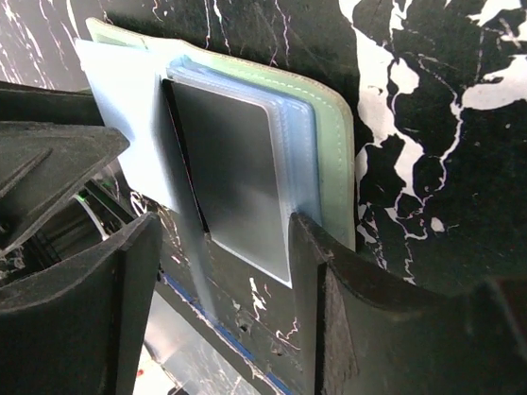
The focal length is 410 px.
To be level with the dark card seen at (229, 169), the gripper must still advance 24mm.
